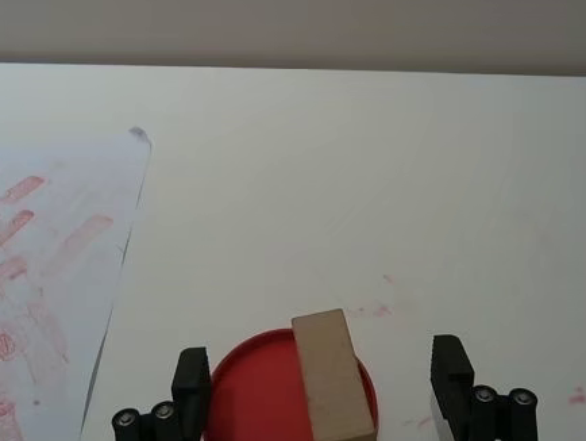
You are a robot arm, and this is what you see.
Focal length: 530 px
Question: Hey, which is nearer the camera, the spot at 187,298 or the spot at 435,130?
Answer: the spot at 187,298

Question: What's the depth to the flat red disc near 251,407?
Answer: approx. 7in

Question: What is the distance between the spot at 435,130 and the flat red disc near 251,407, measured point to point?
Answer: approx. 7in

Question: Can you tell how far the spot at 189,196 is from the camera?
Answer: approx. 11in

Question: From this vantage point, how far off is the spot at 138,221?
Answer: approx. 11in

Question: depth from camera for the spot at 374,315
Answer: approx. 9in

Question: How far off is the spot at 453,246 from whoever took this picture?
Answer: approx. 10in

